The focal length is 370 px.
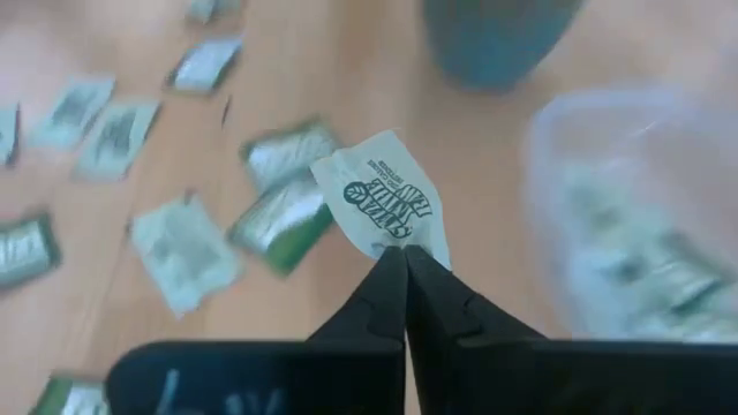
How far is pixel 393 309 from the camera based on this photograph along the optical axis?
0.068 meters

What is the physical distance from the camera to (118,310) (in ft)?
0.529

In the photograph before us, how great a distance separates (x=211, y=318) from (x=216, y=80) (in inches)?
6.72

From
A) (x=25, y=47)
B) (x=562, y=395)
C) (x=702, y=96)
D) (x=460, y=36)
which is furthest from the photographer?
(x=25, y=47)

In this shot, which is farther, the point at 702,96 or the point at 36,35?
the point at 36,35

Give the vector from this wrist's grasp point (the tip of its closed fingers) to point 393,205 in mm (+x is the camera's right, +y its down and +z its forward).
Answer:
(-3, -19, 14)

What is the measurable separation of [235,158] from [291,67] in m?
0.089

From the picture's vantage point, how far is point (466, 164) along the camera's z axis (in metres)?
0.207

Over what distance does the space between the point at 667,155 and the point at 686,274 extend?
0.080 m

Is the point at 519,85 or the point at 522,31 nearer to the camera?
the point at 522,31

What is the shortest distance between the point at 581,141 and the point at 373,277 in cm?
15.4

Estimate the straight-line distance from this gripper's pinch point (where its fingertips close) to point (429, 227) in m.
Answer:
0.016

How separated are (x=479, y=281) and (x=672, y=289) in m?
0.075

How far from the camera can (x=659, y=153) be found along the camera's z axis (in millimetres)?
199

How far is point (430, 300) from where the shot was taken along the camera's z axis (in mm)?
74

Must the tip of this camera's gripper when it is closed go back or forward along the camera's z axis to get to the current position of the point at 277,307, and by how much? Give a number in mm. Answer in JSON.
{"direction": "forward", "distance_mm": 52}

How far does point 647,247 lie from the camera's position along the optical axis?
0.159m

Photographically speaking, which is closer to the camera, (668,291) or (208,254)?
(668,291)

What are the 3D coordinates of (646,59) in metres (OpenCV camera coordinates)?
(0.196, -0.105, 0.262)

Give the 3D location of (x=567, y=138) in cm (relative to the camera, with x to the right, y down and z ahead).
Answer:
(9.7, -3.3, 18.2)

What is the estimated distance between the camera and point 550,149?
190 mm

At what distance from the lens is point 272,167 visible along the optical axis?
0.676ft

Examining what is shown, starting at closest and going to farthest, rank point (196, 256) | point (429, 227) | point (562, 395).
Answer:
point (562, 395)
point (429, 227)
point (196, 256)

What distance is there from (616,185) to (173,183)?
0.232m

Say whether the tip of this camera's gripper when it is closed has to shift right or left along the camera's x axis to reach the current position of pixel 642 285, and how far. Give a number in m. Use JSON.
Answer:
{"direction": "right", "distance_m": 0.100}

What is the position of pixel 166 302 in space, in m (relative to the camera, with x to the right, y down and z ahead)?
(-0.089, 0.042, 0.163)

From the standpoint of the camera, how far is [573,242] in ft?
0.556
